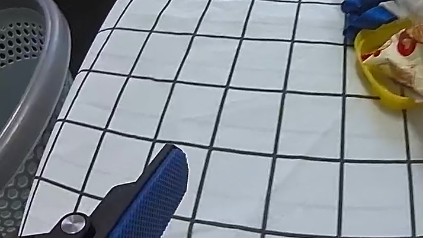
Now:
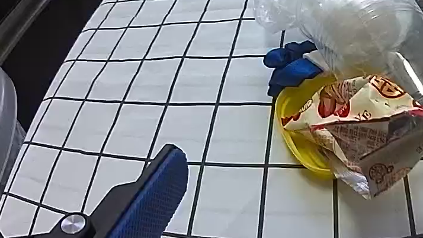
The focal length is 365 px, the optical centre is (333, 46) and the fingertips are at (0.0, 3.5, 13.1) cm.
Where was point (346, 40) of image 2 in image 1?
out of view
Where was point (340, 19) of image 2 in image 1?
out of view
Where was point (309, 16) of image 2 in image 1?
out of view
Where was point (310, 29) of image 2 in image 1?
out of view
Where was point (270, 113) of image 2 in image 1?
[343, 52]
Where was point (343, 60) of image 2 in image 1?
[414, 11]
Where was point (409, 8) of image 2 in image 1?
out of view
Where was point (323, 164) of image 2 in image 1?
[400, 94]
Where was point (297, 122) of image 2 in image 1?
[377, 58]
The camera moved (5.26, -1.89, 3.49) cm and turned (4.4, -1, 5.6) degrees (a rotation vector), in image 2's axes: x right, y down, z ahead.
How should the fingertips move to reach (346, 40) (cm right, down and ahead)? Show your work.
In image 1: out of view, so can't triangulate
Depth ≈ 18.9 cm
Right of the camera = (x − centre x) × depth ÷ focal length = (346 − 333) × 18.9 ÷ 365 = 0.7 cm
Down from the camera = (y − centre y) × depth ÷ focal length = (40 − 46) × 18.9 ÷ 365 = -0.3 cm
From the fingertips = (right, down, depth) − fingertips = (0.7, -0.3, 18.9) − (0.0, 3.5, 13.1) = (0.7, -3.8, 5.8) cm
Between the fingers? no
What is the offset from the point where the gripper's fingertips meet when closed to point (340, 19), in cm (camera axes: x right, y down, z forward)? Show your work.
In image 1: out of view, so can't triangulate
Depth ≈ 19.2 cm
Right of the camera = (x − centre x) × depth ÷ focal length = (340 − 333) × 19.2 ÷ 365 = 0.4 cm
Down from the camera = (y − centre y) × depth ÷ focal length = (19 − 46) × 19.2 ÷ 365 = -1.4 cm
From the fingertips = (right, down, depth) − fingertips = (0.4, -1.4, 19.2) − (0.0, 3.5, 13.1) = (0.4, -4.9, 6.1) cm
Between the fingers? no
